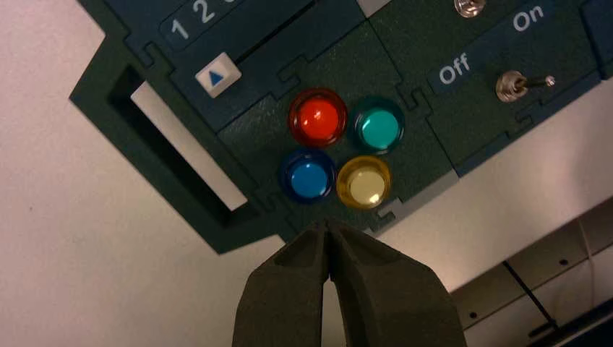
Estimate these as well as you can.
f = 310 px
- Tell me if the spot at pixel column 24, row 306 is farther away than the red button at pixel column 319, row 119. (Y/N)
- Y
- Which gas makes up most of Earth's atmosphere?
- Nitrogen makes up most of Earth's atmosphere.
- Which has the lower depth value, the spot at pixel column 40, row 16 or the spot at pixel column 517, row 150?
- The spot at pixel column 40, row 16
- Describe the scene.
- A dark panel made of interlocking pieces lies on a pale surface, seen from above. It holds a cluster of round colored buttons, a metal toggle switch, printed labels and a slot with a light-colored strip. Dark gripper fingers reach in from the bottom edge.
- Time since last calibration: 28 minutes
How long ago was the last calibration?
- The last calibration was 28 minutes ago.
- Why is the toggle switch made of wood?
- The toggle switch isn't wooden; it looks like shiny metal.
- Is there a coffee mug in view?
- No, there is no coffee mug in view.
